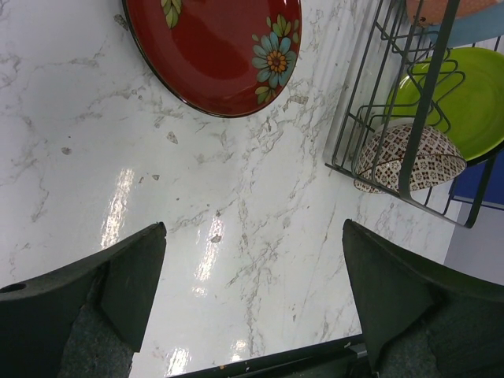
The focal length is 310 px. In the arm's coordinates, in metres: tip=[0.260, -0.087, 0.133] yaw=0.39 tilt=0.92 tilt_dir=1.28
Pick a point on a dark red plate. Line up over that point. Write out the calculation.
Dark red plate: pixel (223, 54)
Spot straight below the gripper: (154, 189)
Gap right in the image ~ 0.062 m
Gap up in the image ~ 0.105 m
Image right, in the arm's axes = (cos(yaw), sin(yaw)) = (cos(0.39), sin(0.39)) = (0.925, 0.380)
Image up, in the arm's axes = (-sin(yaw), cos(yaw)) = (-0.380, 0.925)
Move = gap right * image right + gap up * image up = 0.062 * (0.925, 0.380) + 0.105 * (-0.380, 0.925) = (0.017, 0.121) m
Goal = tip + move = (0.260, -0.087) + (0.017, 0.121) = (0.277, 0.034) m
Distance to move = sqrt(0.017**2 + 0.121**2) = 0.122 m
Lined up before moving (within 0.02 m)? 0.122 >= 0.02, so no
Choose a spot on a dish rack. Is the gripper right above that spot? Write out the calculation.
Dish rack: pixel (396, 45)
Spot straight below the gripper: (154, 189)
Gap right in the image ~ 0.336 m
Gap up in the image ~ 0.151 m
Image right, in the arm's axes = (cos(yaw), sin(yaw)) = (cos(0.39), sin(0.39)) = (0.925, 0.380)
Image up, in the arm's axes = (-sin(yaw), cos(yaw)) = (-0.380, 0.925)
Move = gap right * image right + gap up * image up = 0.336 * (0.925, 0.380) + 0.151 * (-0.380, 0.925) = (0.253, 0.267) m
Goal = tip + move = (0.260, -0.087) + (0.253, 0.267) = (0.513, 0.180) m
Distance to move = sqrt(0.253**2 + 0.267**2) = 0.368 m
Lined up (within 0.02 m)? 0.368 >= 0.02, so no
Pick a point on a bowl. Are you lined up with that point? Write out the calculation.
Bowl: pixel (439, 161)
Spot straight below the gripper: (154, 189)
Gap right in the image ~ 0.254 m
Gap up in the image ~ 0.010 m
Image right, in the arm's axes = (cos(yaw), sin(yaw)) = (cos(0.39), sin(0.39)) = (0.925, 0.380)
Image up, in the arm's axes = (-sin(yaw), cos(yaw)) = (-0.380, 0.925)
Move = gap right * image right + gap up * image up = 0.254 * (0.925, 0.380) + 0.010 * (-0.380, 0.925) = (0.231, 0.106) m
Goal = tip + move = (0.260, -0.087) + (0.231, 0.106) = (0.491, 0.019) m
Distance to move = sqrt(0.231**2 + 0.106**2) = 0.254 m
Lined up (within 0.02 m)? 0.254 >= 0.02, so no
